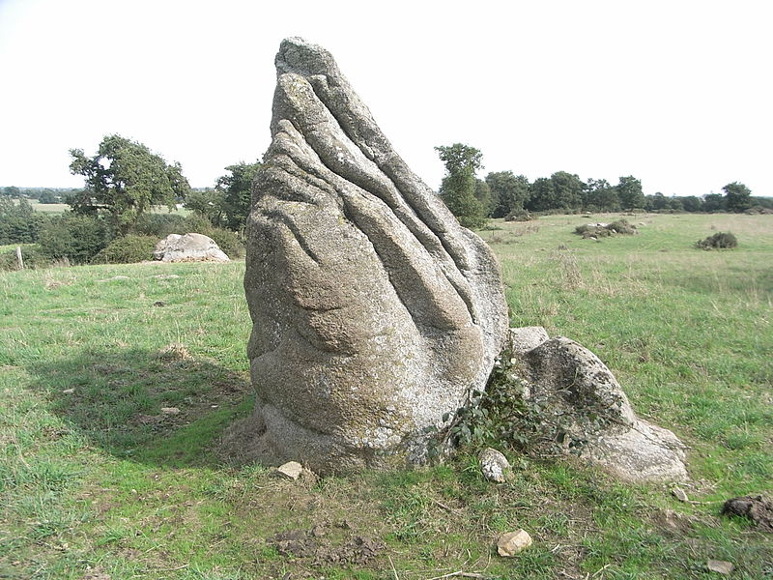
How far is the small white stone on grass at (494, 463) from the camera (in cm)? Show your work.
Opposite edges: (494, 449), (494, 481)
Real span ≈ 28.7 cm
Span in pixels = 481 - 449 = 32 px
Focal length ≈ 540 px
Distance = focal length * real span / span in pixels = 540 * 28.7 / 32 = 484.3 cm
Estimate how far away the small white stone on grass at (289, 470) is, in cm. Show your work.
Opposite edges: (275, 470), (304, 470)
Real span ≈ 25.2 cm
Span in pixels = 304 - 275 = 29 px
Distance = focal length * real span / span in pixels = 540 * 25.2 / 29 = 469.2 cm
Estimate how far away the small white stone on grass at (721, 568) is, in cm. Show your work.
Opposite edges: (705, 564), (733, 569)
Real span ≈ 19.4 cm
Span in pixels = sqrt((733 - 705)^2 + (569 - 564)^2) = 28 px
Distance = focal length * real span / span in pixels = 540 * 19.4 / 28 = 374.1 cm
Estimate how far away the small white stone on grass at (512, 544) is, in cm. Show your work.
Opposite edges: (496, 551), (528, 533)
Real span ≈ 26.5 cm
Span in pixels = sqrt((528 - 496)^2 + (551 - 533)^2) = 37 px
Distance = focal length * real span / span in pixels = 540 * 26.5 / 37 = 386.8 cm
